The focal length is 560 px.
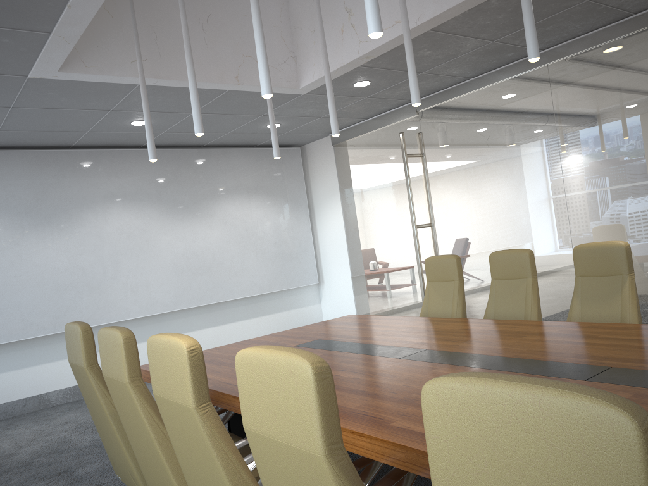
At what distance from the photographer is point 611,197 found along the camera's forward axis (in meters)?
5.95

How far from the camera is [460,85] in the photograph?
7.29 m

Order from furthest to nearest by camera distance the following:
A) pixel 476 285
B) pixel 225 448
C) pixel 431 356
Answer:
pixel 476 285 > pixel 431 356 > pixel 225 448

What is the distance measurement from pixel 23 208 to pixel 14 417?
2703mm

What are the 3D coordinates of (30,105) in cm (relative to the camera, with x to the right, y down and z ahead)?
(-302, -142, 578)

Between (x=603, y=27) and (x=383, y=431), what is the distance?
529cm

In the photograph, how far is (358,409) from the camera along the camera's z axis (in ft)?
8.63

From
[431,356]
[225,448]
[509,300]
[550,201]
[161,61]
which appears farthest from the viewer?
[550,201]

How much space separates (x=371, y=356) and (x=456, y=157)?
447 cm

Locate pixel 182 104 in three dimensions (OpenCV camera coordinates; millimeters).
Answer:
(-1644, -1608, 6525)

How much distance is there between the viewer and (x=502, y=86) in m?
6.84

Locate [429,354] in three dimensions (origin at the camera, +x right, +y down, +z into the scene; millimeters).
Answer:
(672, 708, 3557)

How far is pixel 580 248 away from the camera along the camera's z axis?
4.44m

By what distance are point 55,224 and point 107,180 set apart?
953 millimetres

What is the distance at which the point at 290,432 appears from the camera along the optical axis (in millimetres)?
1547

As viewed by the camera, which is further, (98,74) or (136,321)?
(136,321)

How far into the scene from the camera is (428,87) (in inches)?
286

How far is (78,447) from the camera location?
18.4 ft

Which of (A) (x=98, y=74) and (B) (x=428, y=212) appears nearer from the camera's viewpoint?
(A) (x=98, y=74)

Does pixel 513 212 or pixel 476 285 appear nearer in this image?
pixel 513 212

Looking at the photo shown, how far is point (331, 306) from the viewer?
10.1 m

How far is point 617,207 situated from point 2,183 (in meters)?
7.37

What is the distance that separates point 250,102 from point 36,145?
10.0ft
